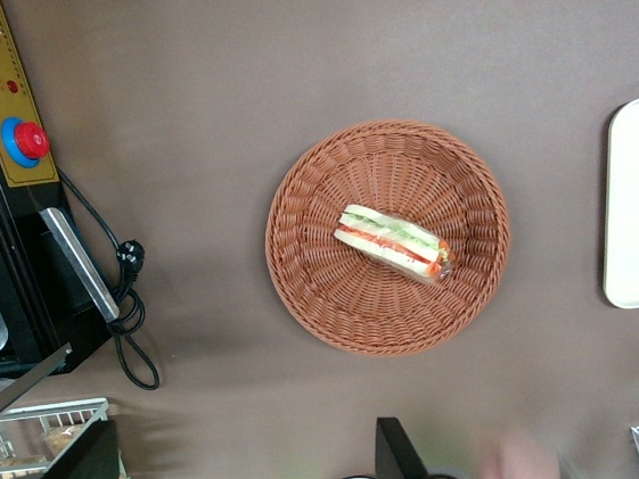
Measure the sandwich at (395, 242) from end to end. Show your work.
Actual size ~ 16.3 cm
Opposite edges: (341, 214), (450, 270)
Size in pixels = sqrt((450 - 341)**2 + (270 - 214)**2) = 123 px
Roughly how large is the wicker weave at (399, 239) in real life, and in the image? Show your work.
Actual size ~ 29.2 cm
Opposite edges: (270, 216), (506, 259)
Size in pixels = sqrt((506 - 270)**2 + (259 - 216)**2) = 240 px
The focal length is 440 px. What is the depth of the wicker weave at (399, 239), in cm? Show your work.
Distance from the camera = focal length * actual size / size in pixels = 440 * 29.2 / 240 = 53.5 cm
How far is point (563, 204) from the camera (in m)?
0.565
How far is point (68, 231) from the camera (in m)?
0.526
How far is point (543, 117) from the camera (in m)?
0.537
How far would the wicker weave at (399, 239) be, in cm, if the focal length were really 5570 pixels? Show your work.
Distance from the camera = focal length * actual size / size in pixels = 5570 * 29.2 / 240 = 677.7 cm
